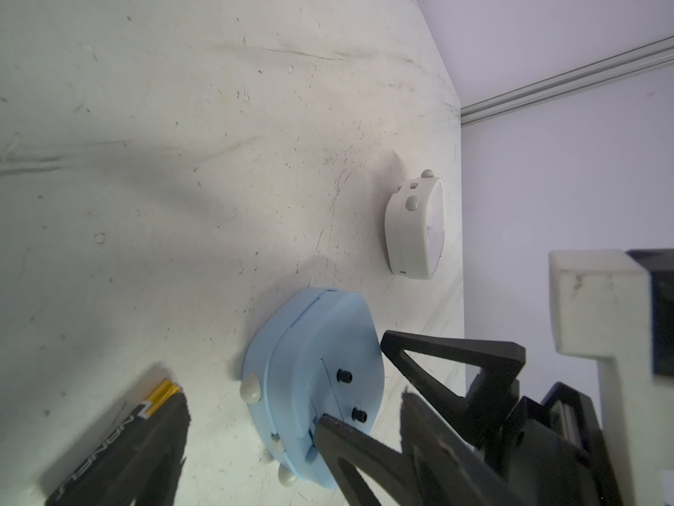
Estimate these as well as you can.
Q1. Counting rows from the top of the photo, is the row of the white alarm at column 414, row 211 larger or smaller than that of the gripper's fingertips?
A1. smaller

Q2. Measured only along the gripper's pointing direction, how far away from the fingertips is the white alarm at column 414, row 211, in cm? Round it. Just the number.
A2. 19

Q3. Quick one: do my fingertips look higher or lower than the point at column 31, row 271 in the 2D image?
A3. lower

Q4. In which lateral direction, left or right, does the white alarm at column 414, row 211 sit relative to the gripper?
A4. right

